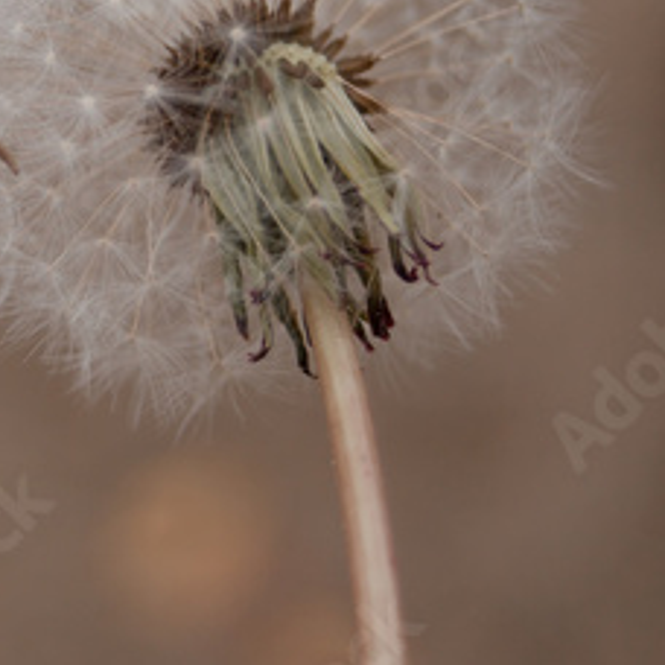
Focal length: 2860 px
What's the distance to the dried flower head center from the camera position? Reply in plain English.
Depth: 6.9 in.
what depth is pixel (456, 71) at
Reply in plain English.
Maybe 7.8 in.
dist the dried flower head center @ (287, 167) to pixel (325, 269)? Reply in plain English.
About 0.3 in apart.
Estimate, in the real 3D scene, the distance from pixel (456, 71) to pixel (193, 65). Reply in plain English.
Estimated: 1.0 in.
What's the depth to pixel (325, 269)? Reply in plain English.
6.7 in, roughly.
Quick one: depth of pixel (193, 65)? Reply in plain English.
About 7.2 in.
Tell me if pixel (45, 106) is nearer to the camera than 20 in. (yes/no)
yes
